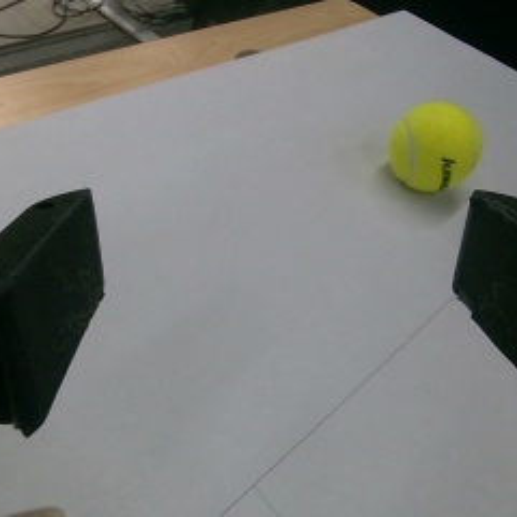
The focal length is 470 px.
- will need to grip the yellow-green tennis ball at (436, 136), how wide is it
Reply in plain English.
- Close to 6.4 cm.
